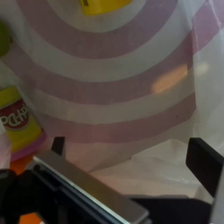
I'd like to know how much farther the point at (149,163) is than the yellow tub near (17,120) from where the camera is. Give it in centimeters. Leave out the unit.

6.3

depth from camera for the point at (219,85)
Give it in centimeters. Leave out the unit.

21.8

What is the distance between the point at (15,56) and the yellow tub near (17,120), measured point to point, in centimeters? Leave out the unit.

5.6

